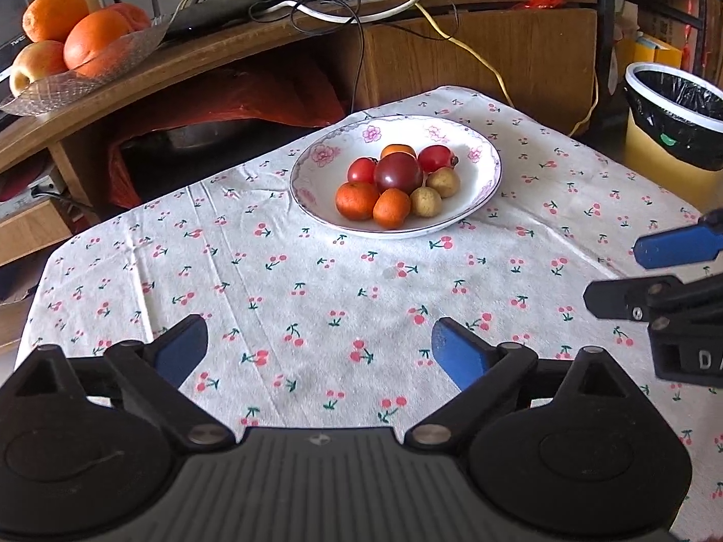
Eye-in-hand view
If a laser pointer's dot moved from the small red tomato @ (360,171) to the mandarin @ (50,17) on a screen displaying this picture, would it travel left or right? left
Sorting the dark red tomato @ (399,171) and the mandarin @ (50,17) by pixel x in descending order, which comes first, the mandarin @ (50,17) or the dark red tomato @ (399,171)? the dark red tomato
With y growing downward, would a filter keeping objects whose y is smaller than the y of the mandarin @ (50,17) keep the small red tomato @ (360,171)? no
